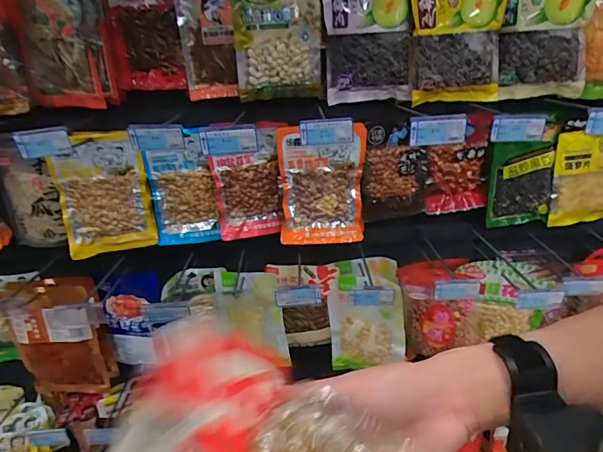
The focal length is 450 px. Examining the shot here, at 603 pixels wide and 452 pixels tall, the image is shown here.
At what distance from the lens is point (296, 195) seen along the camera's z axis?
0.949 m

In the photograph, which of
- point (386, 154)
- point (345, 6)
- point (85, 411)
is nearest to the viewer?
point (345, 6)

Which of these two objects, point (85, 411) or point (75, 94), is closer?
point (75, 94)

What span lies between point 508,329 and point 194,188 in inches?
30.10

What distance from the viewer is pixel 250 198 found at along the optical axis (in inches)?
39.40

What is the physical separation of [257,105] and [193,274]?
15.62 inches

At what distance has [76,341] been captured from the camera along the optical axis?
1.011m

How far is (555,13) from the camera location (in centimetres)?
86.9

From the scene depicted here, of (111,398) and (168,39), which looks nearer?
(168,39)

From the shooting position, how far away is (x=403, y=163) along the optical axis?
100.3 cm

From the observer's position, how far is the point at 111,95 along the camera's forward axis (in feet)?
3.114

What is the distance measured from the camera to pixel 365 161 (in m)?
0.952

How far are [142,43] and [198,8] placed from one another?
0.154 meters

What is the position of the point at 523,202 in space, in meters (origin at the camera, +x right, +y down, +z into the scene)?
(0.514, -0.055, 1.048)

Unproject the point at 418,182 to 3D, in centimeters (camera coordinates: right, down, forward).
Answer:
(26.7, -10.0, 103.6)

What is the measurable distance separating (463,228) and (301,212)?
0.458 metres

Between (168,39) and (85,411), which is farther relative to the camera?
(85,411)

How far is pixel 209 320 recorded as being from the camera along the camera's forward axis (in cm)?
106.4

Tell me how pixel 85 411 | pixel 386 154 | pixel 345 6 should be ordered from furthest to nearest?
pixel 85 411
pixel 386 154
pixel 345 6

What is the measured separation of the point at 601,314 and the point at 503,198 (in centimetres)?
72.6

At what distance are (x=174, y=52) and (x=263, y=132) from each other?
24.0cm

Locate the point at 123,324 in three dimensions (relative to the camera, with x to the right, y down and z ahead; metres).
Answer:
(-0.401, 0.222, 1.022)

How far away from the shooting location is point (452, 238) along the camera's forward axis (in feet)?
3.845
